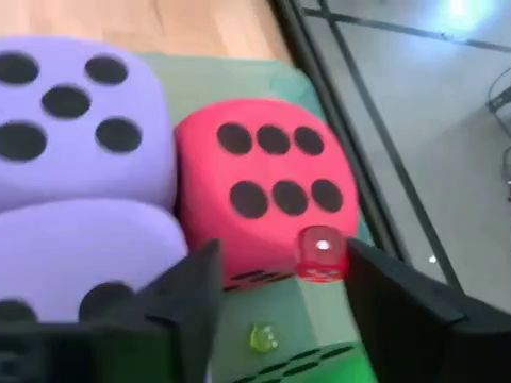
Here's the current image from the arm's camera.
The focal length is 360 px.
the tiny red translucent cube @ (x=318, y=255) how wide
0.013 meters
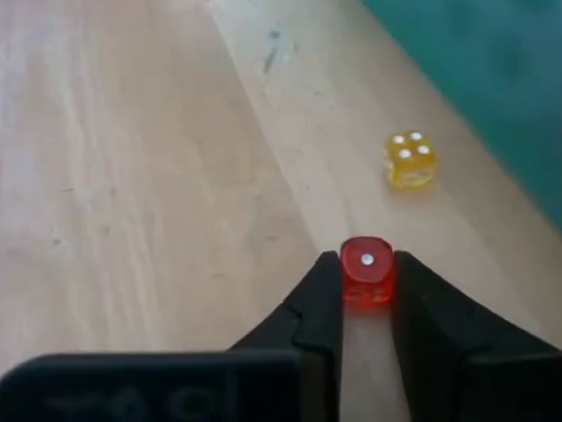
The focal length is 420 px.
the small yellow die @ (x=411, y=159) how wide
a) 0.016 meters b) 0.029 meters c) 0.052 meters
a) 0.016 meters
